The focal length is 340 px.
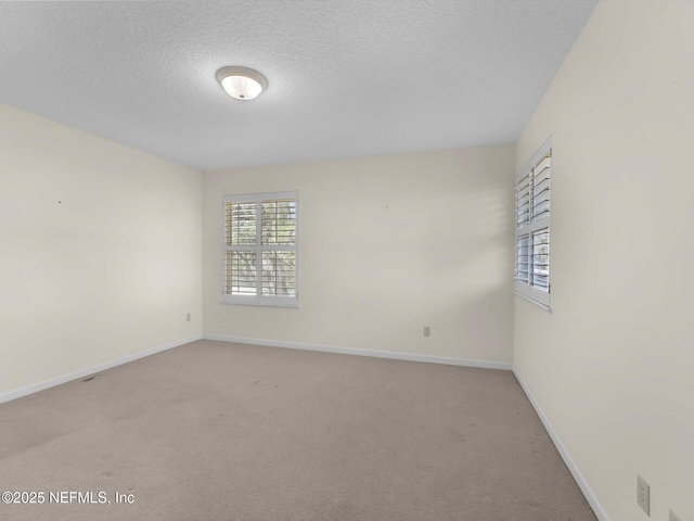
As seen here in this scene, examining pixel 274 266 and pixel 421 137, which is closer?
pixel 421 137

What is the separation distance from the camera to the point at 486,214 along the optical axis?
3.81 meters

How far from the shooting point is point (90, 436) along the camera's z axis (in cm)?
233

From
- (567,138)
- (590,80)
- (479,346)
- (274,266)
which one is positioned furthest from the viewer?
(274,266)

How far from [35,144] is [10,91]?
0.58 meters

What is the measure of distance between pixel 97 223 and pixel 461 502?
4106mm

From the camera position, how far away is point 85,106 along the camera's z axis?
2865 mm

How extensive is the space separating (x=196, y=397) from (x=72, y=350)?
1507 millimetres

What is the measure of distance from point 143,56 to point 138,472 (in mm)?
2491

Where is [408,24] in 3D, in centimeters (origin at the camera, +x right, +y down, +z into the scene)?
(33, -126, 182)

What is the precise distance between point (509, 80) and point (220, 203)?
13.0 ft

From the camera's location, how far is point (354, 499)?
1.75 m

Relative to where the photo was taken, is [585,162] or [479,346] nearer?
[585,162]

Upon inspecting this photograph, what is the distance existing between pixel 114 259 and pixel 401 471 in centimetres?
368

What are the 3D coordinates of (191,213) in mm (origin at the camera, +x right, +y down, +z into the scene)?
(-2239, -679, 4891)

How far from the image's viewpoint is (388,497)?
1.76 metres

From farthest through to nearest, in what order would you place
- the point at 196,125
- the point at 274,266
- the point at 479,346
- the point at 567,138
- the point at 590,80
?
the point at 274,266, the point at 479,346, the point at 196,125, the point at 567,138, the point at 590,80

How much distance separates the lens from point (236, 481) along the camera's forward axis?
1880 mm

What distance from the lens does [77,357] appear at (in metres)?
3.45

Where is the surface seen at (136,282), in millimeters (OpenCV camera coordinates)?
(-2535, 267, 4086)

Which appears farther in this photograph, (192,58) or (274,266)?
(274,266)

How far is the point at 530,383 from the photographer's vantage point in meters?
2.95

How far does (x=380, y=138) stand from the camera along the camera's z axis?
3.60m
